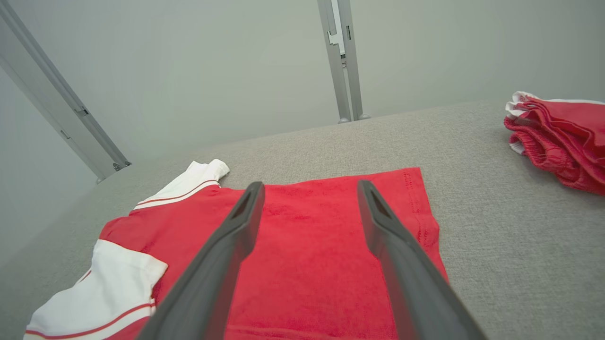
[request] Checking: how far is the surface at (x=282, y=112) from the surface at (x=265, y=85)? In centimetres, please.
[reply] The direct distance between the surface at (x=282, y=112) and the surface at (x=265, y=85) works out to 10.4 cm.
[request] Which is nearer to the camera, would you say: the surface at (x=358, y=242) or the surface at (x=97, y=93)?
[reply] Of the surface at (x=358, y=242) and the surface at (x=97, y=93), the camera is closer to the surface at (x=358, y=242).
[request] The surface at (x=265, y=85) further away than the surface at (x=473, y=258)?
[reply] yes
[request] Can you measure the surface at (x=473, y=258) to the surface at (x=97, y=93)? In centimetres, please.
[reply] The estimated distance from the surface at (x=97, y=93) to the surface at (x=473, y=258) is 119.6 cm.
[request] Using depth, how far is the surface at (x=114, y=134) from the surface at (x=364, y=73)? In centimetres, please.
[reply] In the real scene, the surface at (x=114, y=134) and the surface at (x=364, y=73) are separated by 103.0 cm, point to point.
[request] Check: the surface at (x=282, y=112) nearer than 200 cm to camera?
[reply] yes
[request] Is the surface at (x=114, y=134) in front of the surface at (x=364, y=73), as seen from the camera?
[reply] no
